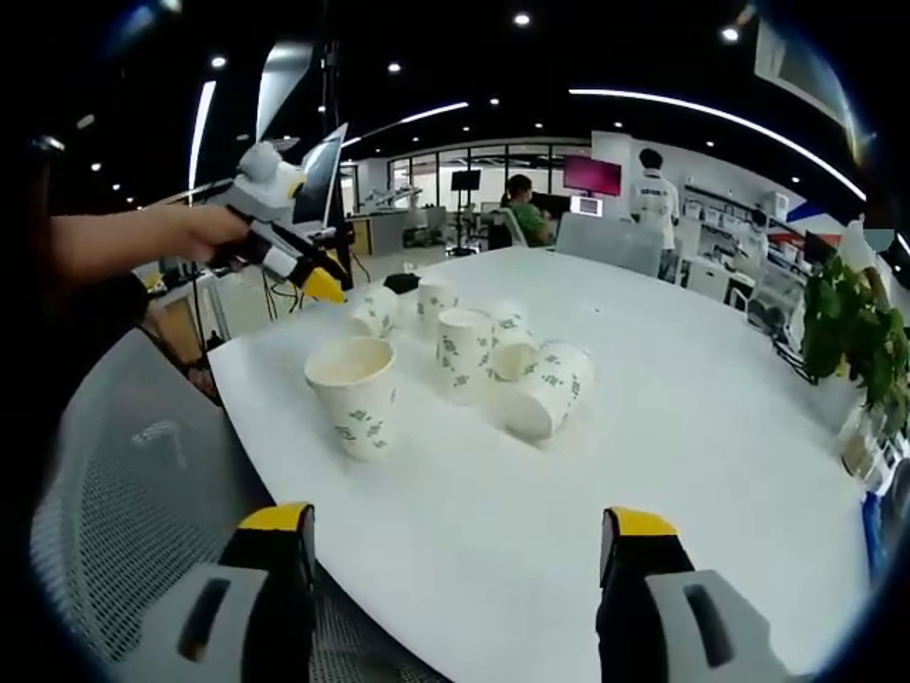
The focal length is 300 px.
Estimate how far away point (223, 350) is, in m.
0.440
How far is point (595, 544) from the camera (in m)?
0.173
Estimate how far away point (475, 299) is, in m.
0.595
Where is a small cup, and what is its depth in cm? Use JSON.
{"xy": [514, 352], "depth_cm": 32.6}
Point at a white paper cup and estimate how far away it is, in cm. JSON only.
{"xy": [550, 387], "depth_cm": 24.8}
